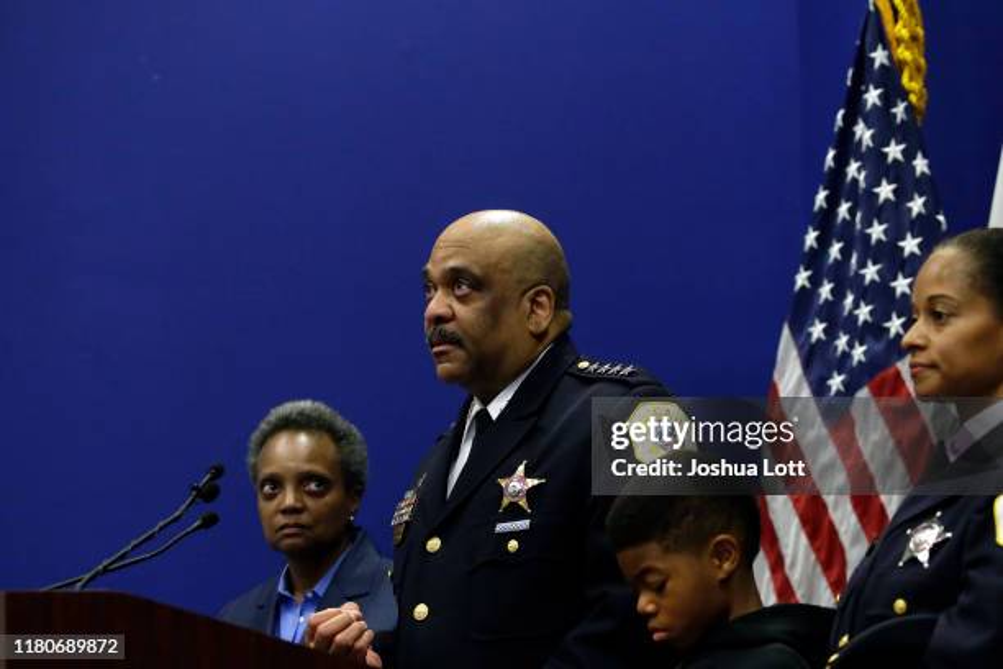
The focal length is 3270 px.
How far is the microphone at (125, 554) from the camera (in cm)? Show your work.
Opposite edges: (49, 590), (222, 463)
Actual size parallel to the image plane ~ 38.0 cm
Size in pixels = sqrt((222 - 49)**2 + (590 - 463)**2) = 215 px
Distance from the camera = focal length * actual size / size in pixels = 3270 * 38.0 / 215 = 578.0 cm
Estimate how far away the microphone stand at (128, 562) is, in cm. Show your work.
Opposite edges: (55, 591), (219, 515)
Actual size parallel to the image plane ~ 33.0 cm
Size in pixels = sqrt((219 - 55)**2 + (591 - 515)**2) = 181 px
Distance from the camera = focal length * actual size / size in pixels = 3270 * 33.0 / 181 = 596.2 cm
